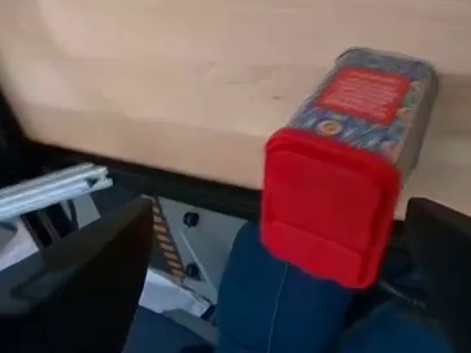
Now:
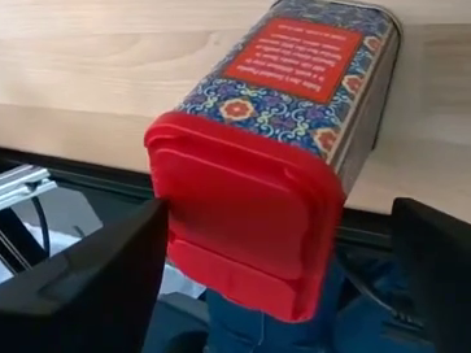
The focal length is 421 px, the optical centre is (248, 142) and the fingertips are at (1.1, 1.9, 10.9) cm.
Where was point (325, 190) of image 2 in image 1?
[391, 182]
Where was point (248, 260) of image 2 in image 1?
[329, 234]
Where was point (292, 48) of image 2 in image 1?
[362, 88]
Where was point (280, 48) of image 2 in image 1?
[354, 88]
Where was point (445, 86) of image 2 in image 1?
[470, 120]
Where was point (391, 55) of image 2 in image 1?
[431, 95]
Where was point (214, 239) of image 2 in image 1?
[305, 219]
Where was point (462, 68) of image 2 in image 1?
out of view
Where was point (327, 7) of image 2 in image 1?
[383, 59]
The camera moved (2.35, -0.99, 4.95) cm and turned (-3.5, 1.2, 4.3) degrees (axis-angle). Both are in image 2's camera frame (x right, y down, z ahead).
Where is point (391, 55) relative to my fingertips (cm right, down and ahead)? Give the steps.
Same point in image 1: (431, 95)
Lens distortion: too large to triangulate
Depth ≈ 13.6 cm
Right of the camera = (x - centre x) * depth / focal length = (391 - 248) * 13.6 / 421 = 4.6 cm
Down from the camera = (y - centre y) * depth / focal length = (55 - 142) * 13.6 / 421 = -2.8 cm
Offset = (right, down, depth) - fingertips = (4.6, -2.8, 13.6) - (1.1, 1.9, 10.9) = (3.5, -4.7, 2.7) cm
Between the fingers? no
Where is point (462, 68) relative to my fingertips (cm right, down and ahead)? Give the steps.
Same point in image 1: out of view, so can't triangulate
Depth ≈ 13.9 cm
Right of the camera = (x - centre x) * depth / focal length = (462 - 248) * 13.9 / 421 = 7.1 cm
Down from the camera = (y - centre y) * depth / focal length = (68 - 142) * 13.9 / 421 = -2.4 cm
Offset = (right, down, depth) - fingertips = (7.1, -2.4, 13.9) - (1.1, 1.9, 10.9) = (6.0, -4.3, 3.0) cm
Between the fingers? no
